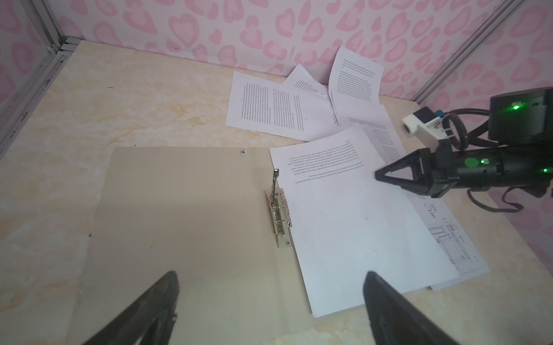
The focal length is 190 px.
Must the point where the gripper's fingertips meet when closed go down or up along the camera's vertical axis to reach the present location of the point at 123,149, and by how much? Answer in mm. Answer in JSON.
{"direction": "up", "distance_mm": 88}

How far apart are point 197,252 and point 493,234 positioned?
696 millimetres

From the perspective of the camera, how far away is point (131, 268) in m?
0.256

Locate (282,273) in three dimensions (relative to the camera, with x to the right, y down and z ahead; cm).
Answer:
(1.8, 14.8, 30.2)

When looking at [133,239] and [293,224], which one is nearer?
[133,239]

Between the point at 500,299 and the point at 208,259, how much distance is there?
1.885ft

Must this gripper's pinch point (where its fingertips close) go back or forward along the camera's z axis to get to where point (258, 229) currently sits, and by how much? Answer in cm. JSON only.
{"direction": "forward", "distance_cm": 23.5}

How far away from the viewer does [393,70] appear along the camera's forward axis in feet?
2.342

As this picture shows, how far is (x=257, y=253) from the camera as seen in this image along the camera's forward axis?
308 millimetres

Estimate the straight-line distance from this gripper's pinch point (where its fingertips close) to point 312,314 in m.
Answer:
0.246

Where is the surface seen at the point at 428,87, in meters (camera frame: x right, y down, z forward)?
(0.636, -0.318, 0.778)

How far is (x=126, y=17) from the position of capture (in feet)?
1.527

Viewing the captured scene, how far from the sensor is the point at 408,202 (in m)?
0.464

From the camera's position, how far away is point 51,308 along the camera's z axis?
8.58 inches

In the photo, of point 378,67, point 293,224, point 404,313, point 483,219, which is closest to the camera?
point 404,313

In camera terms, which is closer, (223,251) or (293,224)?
(223,251)

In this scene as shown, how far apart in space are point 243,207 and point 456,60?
35.58 inches

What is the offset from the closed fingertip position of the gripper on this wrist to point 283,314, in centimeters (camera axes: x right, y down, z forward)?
(2.0, 13.8, 18.0)

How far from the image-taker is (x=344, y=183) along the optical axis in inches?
17.26

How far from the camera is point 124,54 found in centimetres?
47.3

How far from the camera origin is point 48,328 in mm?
209

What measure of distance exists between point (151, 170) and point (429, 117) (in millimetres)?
497

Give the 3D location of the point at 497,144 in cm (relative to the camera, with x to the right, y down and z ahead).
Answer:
(34.7, -3.9, 29.6)

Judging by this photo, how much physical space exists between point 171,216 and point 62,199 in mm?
148

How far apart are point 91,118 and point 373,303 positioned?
48.8 cm

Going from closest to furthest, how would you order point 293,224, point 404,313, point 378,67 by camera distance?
point 404,313 → point 293,224 → point 378,67

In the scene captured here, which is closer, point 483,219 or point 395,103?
point 483,219
